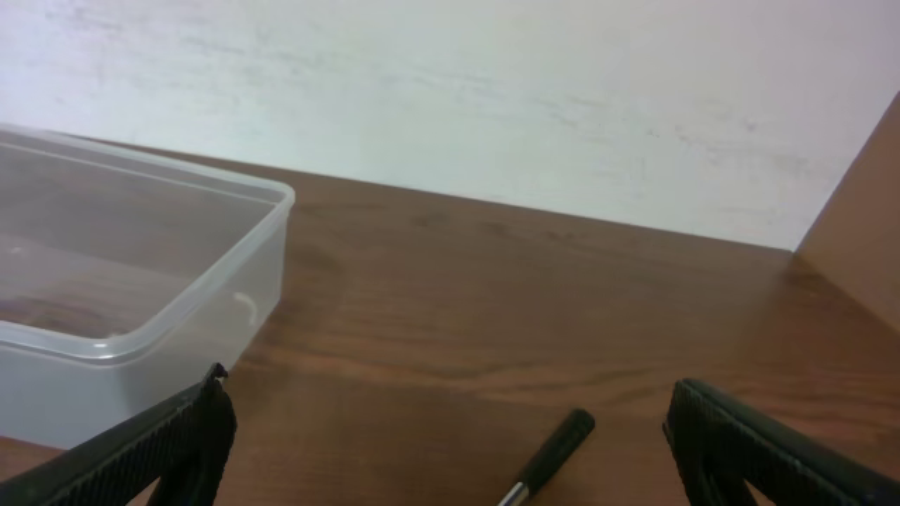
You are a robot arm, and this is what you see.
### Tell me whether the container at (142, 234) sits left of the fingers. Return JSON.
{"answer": true}

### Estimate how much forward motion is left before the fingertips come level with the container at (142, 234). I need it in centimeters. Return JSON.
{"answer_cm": 27.5}

